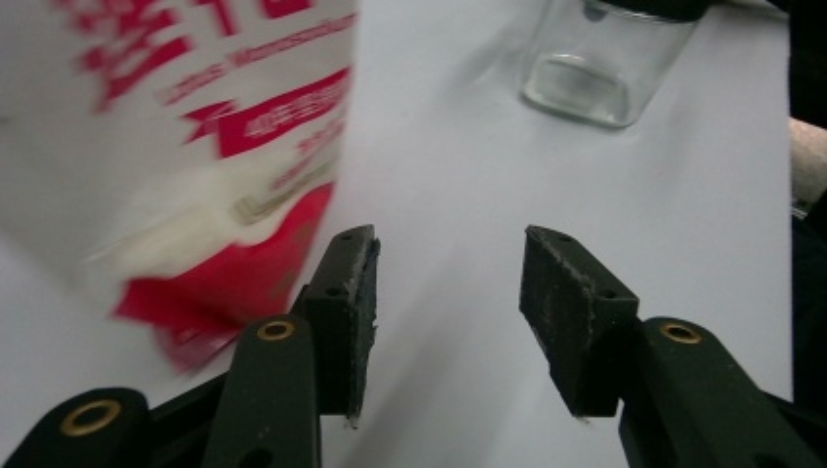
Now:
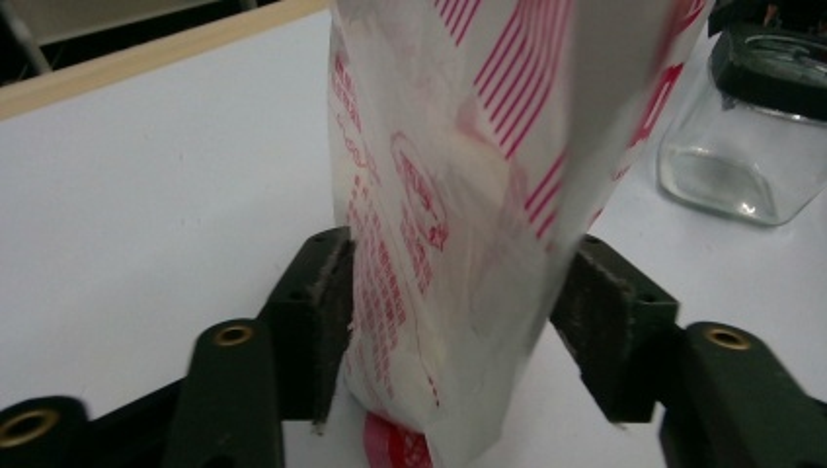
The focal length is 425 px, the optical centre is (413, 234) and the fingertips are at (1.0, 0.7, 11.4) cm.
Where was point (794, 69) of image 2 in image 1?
out of view
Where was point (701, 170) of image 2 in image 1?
[563, 78]
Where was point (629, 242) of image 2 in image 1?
[477, 144]
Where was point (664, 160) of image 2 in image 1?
[532, 69]
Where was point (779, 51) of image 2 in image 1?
out of view
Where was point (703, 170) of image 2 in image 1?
[565, 78]
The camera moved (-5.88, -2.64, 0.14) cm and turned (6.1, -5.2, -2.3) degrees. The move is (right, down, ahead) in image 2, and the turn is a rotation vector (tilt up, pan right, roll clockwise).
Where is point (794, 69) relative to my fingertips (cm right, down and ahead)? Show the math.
In image 1: out of view, so can't triangulate
Estimated depth ≈ 19.7 cm
Right of the camera = (x - centre x) * depth / focal length = (794 - 413) * 19.7 / 425 = 17.7 cm
Down from the camera = (y - centre y) * depth / focal length = (69 - 234) * 19.7 / 425 = -7.6 cm
Offset = (right, down, depth) - fingertips = (17.7, -7.6, 19.7) - (1.0, 0.7, 11.4) = (16.7, -8.3, 8.3) cm
Between the fingers? no
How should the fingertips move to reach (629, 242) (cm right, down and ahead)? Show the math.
In image 1: (477, 144)
Lens distortion: small
Without the rotation = (477, 144) rotated by (-6.1, 5.2, 2.3) degrees = (518, 193)
Parallax in x = 518 - 629 = -111 px
Pixels from centre = 518 - 413 = 105 px
Depth = (focal length * move right - pixels from centre * move ahead) / parallax = (425 * (-5.88) - 105 * 0.14) / (-111) = (-2499 - 14.7) / (-111) = -2513.7 / (-111) = 22.6 cm
Right of the camera = (x - centre x) * depth / focal length = (629 - 413) * 22.6 / 425 = 11.5 cm
Down from the camera = (y - centre y) * depth / focal length = (242 - 234) * 22.6 / 425 = 0.4 cm
Offset = (right, down, depth) - fingertips = (11.5, 0.4, 22.6) - (1.0, 0.7, 11.4) = (10.5, -0.3, 11.2) cm
Between the fingers? no
